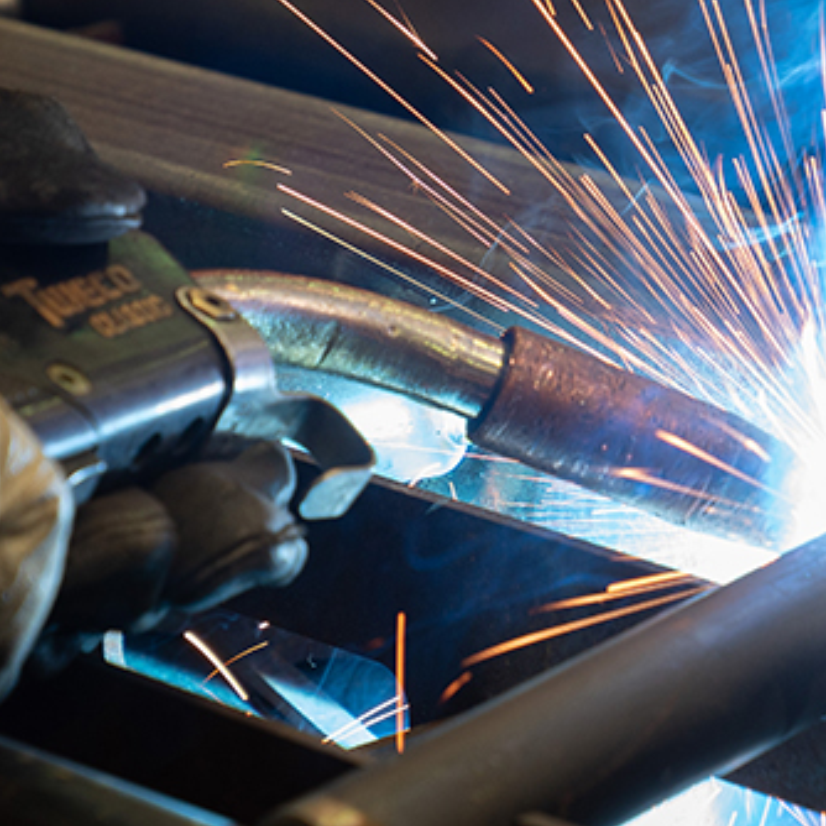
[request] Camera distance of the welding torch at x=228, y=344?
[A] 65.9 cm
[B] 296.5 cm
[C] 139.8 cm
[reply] [A]
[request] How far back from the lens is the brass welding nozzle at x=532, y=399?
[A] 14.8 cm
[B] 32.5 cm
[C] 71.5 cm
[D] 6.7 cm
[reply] [C]
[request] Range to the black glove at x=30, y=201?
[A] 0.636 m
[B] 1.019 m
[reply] [A]
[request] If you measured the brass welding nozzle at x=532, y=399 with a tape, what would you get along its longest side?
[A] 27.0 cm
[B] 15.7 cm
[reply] [B]
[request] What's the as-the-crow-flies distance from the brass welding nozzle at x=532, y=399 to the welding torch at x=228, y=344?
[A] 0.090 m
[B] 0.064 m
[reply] [A]
